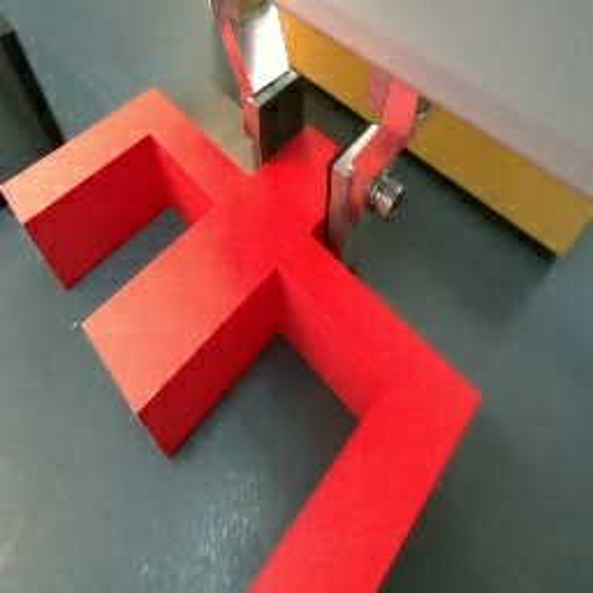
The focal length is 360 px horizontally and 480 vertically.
distance camera the bright red plastic comb-shaped block near <255, 304>
(Unit: inches)
=> 5.0
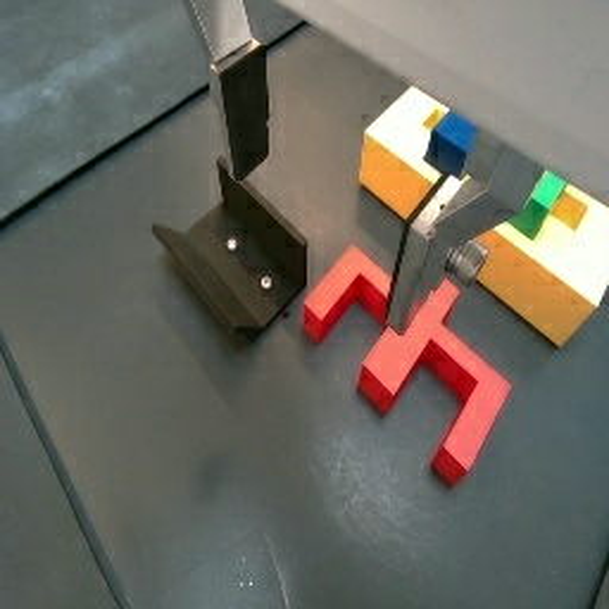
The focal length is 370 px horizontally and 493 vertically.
distance camera the fixture near <241, 267>
(Unit: inches)
=> 14.2
